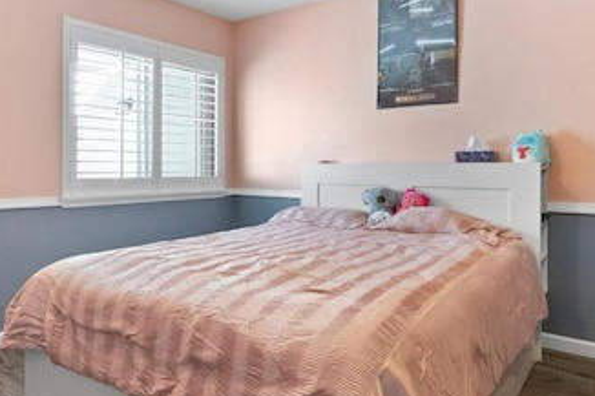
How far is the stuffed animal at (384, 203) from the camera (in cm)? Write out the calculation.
Endpoints: (361, 196), (402, 196)
True span: about 29.0 cm
Span in pixels = 402 - 361 = 41 px
Focal length: about 470 px
Distance from the camera = focal length * true span / span in pixels = 470 * 29.0 / 41 = 332.4 cm
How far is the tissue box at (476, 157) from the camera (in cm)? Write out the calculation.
Endpoints: (454, 156), (498, 156)
True span: about 28.9 cm
Span in pixels = 498 - 454 = 44 px
Distance from the camera = focal length * true span / span in pixels = 470 * 28.9 / 44 = 308.7 cm
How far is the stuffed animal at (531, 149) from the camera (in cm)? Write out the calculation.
Endpoints: (511, 150), (550, 150)
True span: about 24.0 cm
Span in pixels = 550 - 511 = 39 px
Distance from the camera = focal length * true span / span in pixels = 470 * 24.0 / 39 = 289.2 cm
